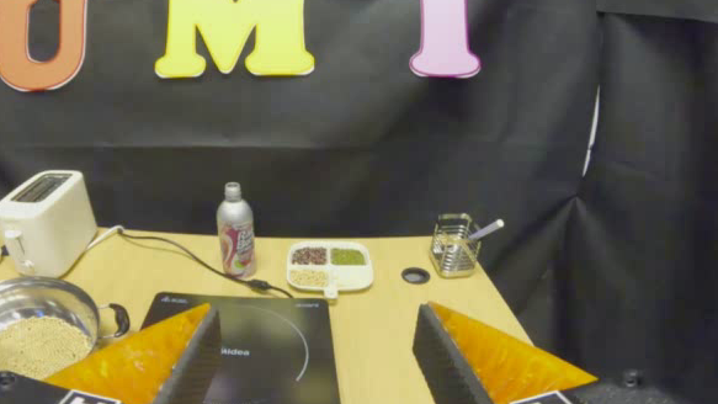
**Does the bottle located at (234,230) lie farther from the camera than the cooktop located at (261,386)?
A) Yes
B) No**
A) Yes

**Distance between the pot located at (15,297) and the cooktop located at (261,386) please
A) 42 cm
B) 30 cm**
A) 42 cm

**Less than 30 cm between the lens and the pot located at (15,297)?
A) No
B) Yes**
A) No

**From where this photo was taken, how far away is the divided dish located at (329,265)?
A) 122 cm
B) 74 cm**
B) 74 cm

